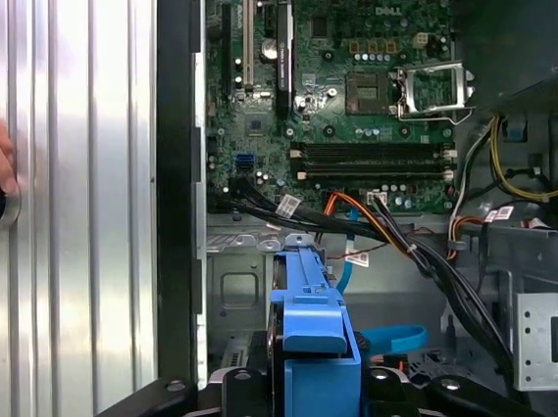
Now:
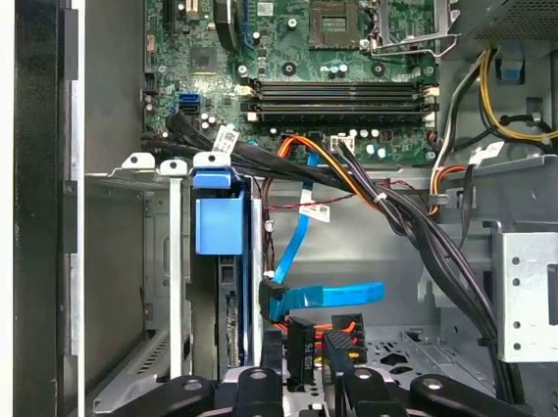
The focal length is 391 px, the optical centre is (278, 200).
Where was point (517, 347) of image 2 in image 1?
[528, 379]
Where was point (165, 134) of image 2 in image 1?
[225, 189]
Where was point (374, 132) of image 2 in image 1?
[402, 187]
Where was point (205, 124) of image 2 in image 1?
[259, 180]
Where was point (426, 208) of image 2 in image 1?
[445, 252]
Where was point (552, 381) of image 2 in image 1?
[554, 403]
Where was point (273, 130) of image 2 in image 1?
[317, 186]
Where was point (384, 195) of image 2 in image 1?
[415, 246]
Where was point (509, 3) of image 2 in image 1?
[518, 94]
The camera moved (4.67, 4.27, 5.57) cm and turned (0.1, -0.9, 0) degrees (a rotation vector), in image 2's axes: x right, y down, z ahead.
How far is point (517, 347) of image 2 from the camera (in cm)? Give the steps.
In image 1: (528, 379)
Lens distortion: small
Corrected for the turn = (528, 379) rotated by (-0.1, 0.9, 0) degrees = (537, 382)
Shift in y = 382 - 347 = 35 px
Pixels from centre = 382 - 200 = 182 px
Depth = (focal length * move down - pixels from centre * move ahead) / shift = (391 * 4.27 - 182 * 5.57) / 35 = (1669.57 - 1013.74) / 35 = 655.83 / 35 = 18.7 cm
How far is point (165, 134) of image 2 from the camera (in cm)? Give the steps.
In image 1: (225, 189)
Lens distortion: small
Corrected for the turn = (225, 189) rotated by (-0.1, 0.9, 0) degrees = (231, 190)
Shift in x = 231 - 165 = 66 px
Pixels from centre = 231 - 278 = -47 px
Depth = (focal length * move right - pixels from centre * move ahead) / shift = (391 * 4.67 - (-47) * 5.57) / 66 = (1825.97 - (-261.79)) / 66 = 2087.76 / 66 = 31.6 cm
